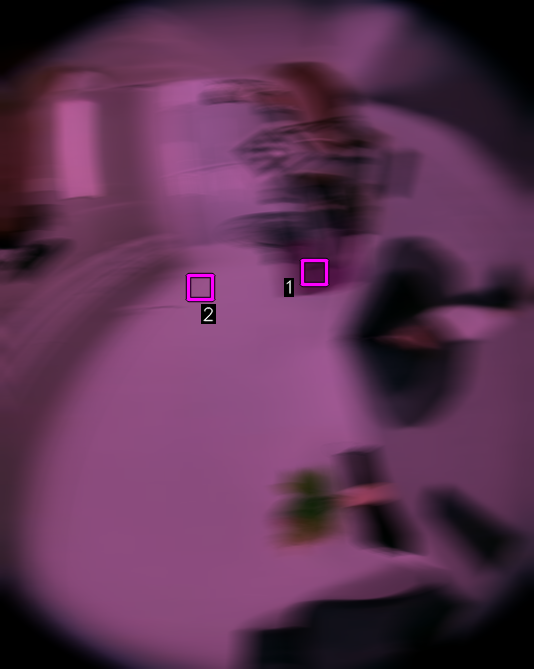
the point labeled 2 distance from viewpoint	161.7 cm
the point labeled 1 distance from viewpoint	19.6 cm
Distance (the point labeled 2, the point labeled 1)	168.5 cm
